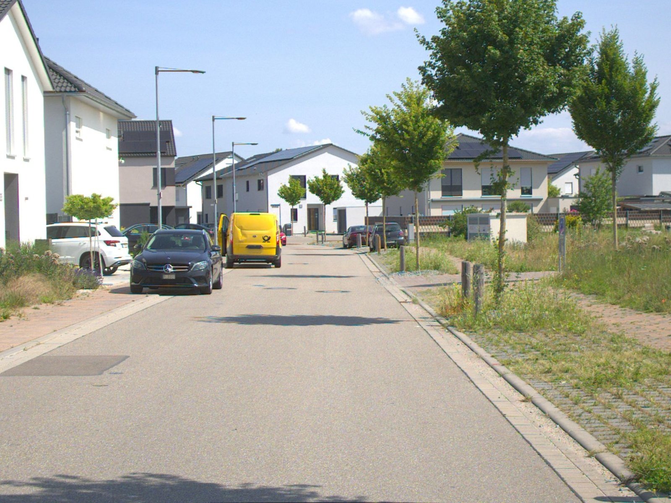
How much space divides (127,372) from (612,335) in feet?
22.1

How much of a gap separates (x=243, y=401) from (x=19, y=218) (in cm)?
2595

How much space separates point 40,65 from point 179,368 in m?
26.4

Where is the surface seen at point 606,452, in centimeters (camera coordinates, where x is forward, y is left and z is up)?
(960, -180, -133)

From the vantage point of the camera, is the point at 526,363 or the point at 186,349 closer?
the point at 526,363

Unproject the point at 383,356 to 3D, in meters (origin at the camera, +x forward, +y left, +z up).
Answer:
(16.94, -0.56, -1.23)

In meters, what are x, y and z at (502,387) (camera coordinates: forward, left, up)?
(13.73, -1.59, -1.28)

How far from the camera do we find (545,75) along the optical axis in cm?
2161

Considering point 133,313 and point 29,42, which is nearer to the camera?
point 133,313

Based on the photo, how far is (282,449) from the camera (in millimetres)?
9801

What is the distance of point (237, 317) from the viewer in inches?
931

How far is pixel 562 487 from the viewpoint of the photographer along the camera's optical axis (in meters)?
8.54

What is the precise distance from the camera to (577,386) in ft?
43.4

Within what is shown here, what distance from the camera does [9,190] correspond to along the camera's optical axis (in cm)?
3595

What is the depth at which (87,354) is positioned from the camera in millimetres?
16981

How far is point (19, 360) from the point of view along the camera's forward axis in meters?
16.2

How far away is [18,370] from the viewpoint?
595 inches

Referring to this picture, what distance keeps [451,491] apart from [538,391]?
489 centimetres

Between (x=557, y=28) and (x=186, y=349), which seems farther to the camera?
(x=557, y=28)

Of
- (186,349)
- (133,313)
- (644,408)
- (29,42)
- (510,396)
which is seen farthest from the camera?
(29,42)

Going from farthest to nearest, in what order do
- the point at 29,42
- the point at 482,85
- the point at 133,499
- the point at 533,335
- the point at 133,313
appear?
the point at 29,42 → the point at 133,313 → the point at 482,85 → the point at 533,335 → the point at 133,499

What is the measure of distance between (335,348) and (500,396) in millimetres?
5125

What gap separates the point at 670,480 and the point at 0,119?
29.2m
